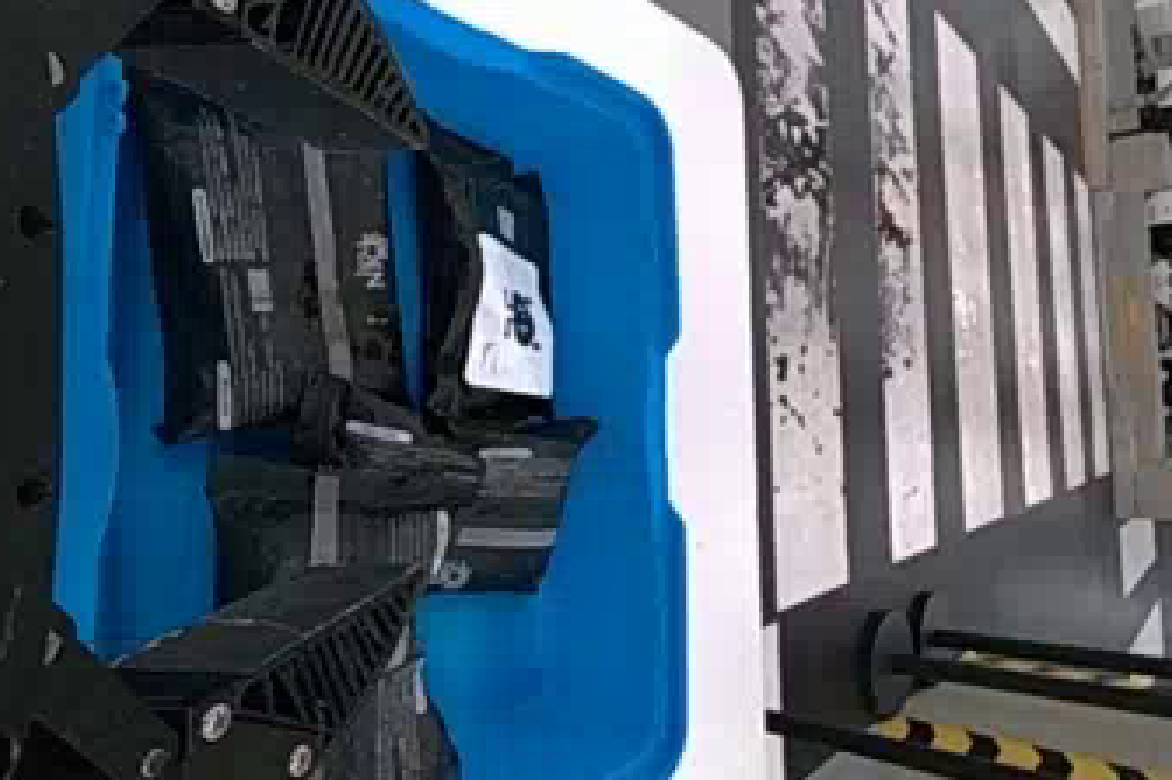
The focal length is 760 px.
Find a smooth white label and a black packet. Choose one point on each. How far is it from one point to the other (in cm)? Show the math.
Smooth white label: at (509, 365), depth ~ 32.4 cm
Black packet: at (267, 204), depth ~ 26.2 cm
Difference across the image ~ 8.9 cm
Depth difference = 32.4 - 26.2 = 6.2 cm
Distance = sqrt(difference across the image**2 + depth difference**2) = sqrt(8.9**2 + 6.2**2) = 10.8 cm
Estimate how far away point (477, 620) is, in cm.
35.1
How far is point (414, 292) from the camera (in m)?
0.325
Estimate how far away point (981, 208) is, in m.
3.565
